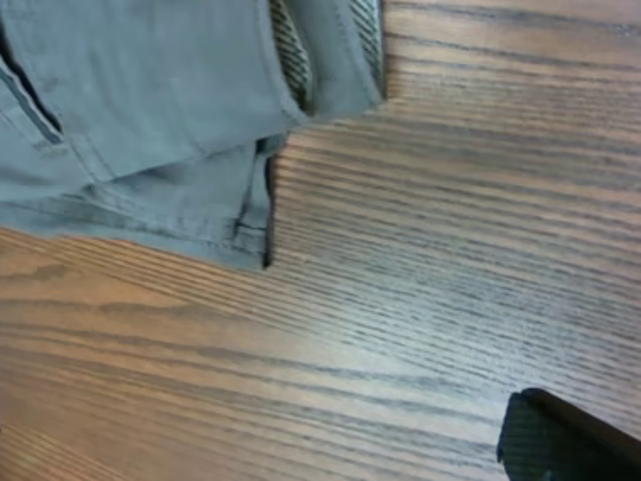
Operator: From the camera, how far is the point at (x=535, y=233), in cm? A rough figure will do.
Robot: 18 cm.
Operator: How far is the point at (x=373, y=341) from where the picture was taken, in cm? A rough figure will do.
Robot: 21 cm.
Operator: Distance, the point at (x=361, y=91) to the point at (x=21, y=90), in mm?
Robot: 136 mm.
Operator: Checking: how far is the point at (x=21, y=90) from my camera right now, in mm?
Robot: 203 mm.
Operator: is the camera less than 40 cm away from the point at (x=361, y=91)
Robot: Yes.
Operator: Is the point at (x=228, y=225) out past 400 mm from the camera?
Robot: No.
